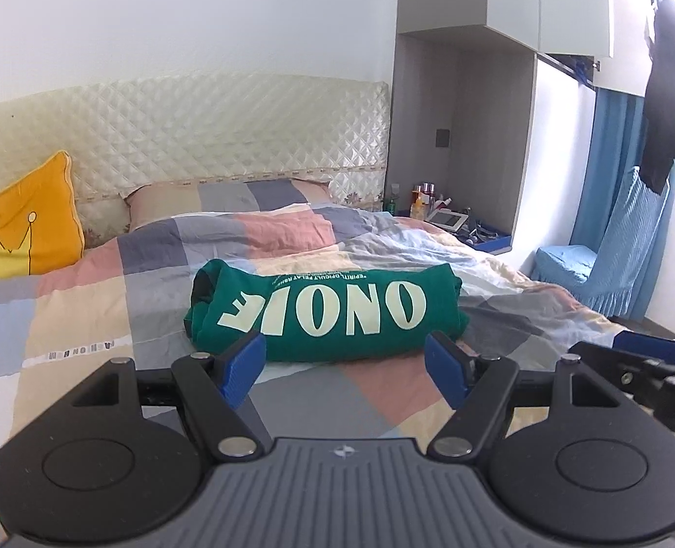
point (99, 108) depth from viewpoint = 91 cm
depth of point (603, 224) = 168 cm
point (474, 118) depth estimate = 153 cm
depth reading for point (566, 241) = 181 cm
